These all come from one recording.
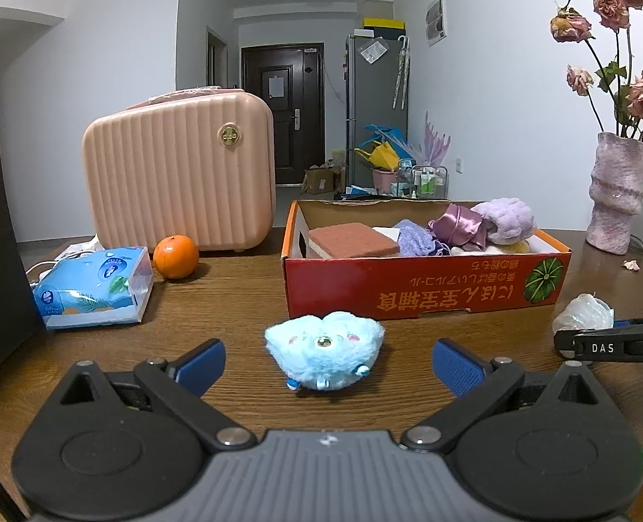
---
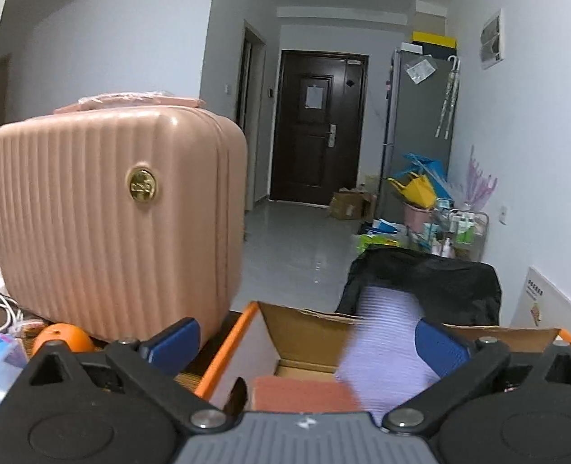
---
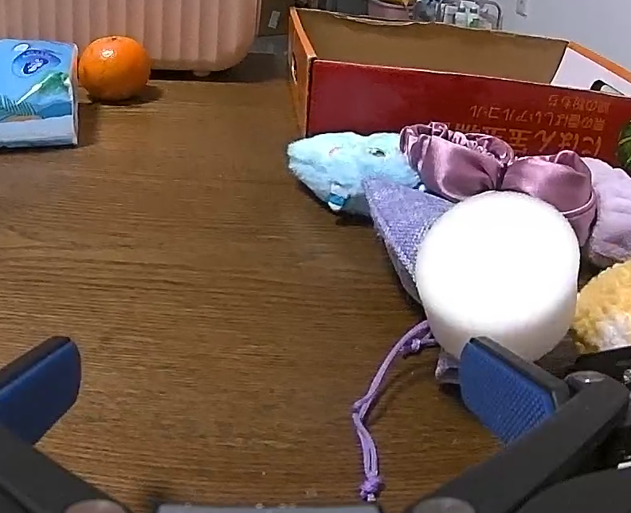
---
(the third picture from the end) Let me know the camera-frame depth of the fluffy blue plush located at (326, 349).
That's 22.3 cm.

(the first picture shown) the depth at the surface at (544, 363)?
Its depth is about 23.5 cm.

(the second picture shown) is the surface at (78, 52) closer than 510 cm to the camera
yes

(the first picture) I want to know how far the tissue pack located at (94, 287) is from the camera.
28.2 cm or so.

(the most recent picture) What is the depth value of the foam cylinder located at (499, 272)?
19.4 cm or so.

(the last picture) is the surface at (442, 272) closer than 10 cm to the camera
no

